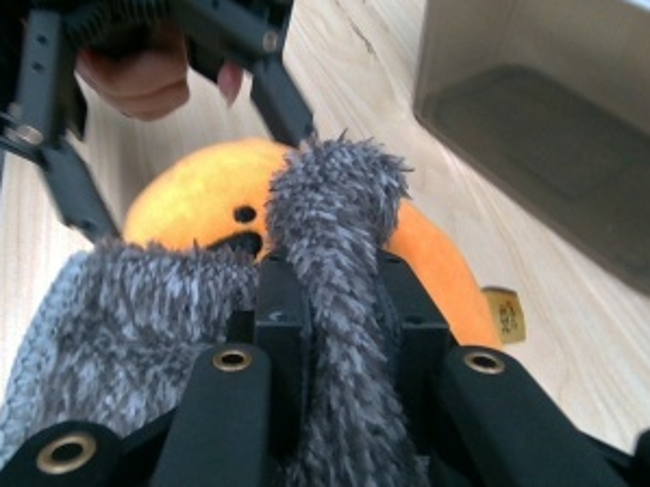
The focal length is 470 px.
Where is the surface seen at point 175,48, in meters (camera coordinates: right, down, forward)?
(-0.059, -0.077, 0.182)

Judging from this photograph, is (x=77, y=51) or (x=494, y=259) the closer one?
(x=77, y=51)

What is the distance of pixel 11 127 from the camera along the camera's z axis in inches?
5.71

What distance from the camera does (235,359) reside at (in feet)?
0.229

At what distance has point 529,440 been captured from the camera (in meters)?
0.056

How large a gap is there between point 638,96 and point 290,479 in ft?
0.687

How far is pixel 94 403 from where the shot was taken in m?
0.078

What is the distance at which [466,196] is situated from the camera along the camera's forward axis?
11.14 inches

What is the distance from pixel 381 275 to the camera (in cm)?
8.9

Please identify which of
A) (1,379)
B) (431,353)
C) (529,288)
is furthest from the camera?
(529,288)

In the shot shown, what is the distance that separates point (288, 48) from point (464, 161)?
0.166m

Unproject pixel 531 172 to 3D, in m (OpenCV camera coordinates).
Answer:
(0.115, -0.039, 0.275)

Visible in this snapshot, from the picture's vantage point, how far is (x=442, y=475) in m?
0.067

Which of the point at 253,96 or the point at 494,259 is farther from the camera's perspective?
the point at 494,259

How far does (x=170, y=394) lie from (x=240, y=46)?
5.08 inches

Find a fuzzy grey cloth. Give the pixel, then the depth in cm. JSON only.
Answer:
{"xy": [148, 316], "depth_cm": 8.9}

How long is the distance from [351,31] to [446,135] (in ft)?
0.476

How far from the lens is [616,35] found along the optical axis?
0.195 m
